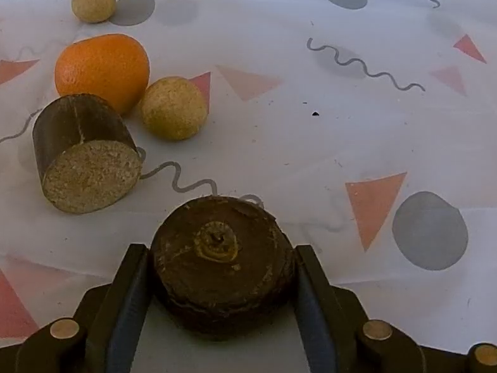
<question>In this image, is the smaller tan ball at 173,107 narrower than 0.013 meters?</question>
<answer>no</answer>
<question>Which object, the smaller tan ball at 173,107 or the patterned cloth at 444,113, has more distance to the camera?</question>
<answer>The patterned cloth is the more distant one.</answer>
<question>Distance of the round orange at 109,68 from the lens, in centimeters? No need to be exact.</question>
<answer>Approximately 15 centimeters.</answer>
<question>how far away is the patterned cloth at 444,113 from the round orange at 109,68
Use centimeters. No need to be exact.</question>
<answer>Just about 16 centimeters.</answer>
